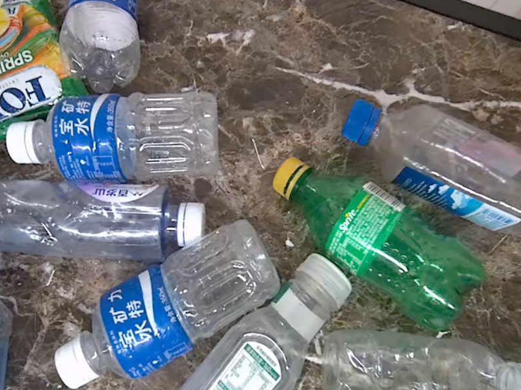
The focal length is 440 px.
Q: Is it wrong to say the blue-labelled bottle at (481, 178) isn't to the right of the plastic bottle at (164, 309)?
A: yes
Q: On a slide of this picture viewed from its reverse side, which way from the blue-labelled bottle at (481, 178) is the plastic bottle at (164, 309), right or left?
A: right
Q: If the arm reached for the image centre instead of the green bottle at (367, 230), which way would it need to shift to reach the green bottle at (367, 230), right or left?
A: right
